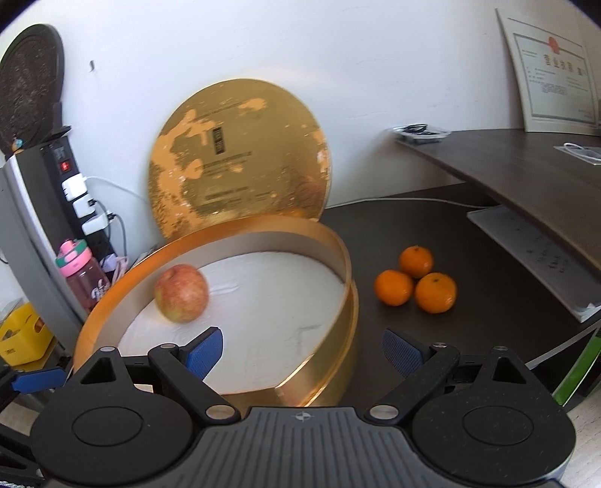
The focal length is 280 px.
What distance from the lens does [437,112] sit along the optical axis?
489 mm

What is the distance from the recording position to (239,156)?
0.443 metres

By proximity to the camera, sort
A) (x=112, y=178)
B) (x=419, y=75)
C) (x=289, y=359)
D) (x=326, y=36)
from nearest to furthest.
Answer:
1. (x=289, y=359)
2. (x=326, y=36)
3. (x=419, y=75)
4. (x=112, y=178)

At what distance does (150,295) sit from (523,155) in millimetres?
655

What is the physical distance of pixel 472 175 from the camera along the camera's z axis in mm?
272

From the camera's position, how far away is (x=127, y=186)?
0.550m

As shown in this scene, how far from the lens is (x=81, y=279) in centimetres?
35.7

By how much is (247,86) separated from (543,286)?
1.813 ft

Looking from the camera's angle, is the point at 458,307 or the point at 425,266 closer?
the point at 458,307

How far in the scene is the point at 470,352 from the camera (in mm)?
237

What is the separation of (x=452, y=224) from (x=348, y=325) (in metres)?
0.319

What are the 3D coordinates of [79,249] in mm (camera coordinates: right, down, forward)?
(-371, -23, 348)

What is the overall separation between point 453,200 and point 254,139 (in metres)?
0.404

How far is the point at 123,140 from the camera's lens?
1.608 ft

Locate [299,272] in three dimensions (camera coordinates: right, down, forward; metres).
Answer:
(-0.006, 0.012, 0.395)

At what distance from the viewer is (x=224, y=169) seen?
17.84 inches

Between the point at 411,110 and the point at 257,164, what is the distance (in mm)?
343

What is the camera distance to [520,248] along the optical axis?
33.2cm

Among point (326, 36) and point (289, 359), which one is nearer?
point (289, 359)

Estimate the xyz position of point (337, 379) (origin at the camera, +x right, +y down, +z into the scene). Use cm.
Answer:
(2.9, 9.9, 22.3)

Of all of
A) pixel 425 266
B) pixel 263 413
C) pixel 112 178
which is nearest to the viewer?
pixel 263 413

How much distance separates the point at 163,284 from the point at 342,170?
16.41 inches

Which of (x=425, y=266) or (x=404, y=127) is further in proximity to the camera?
(x=404, y=127)
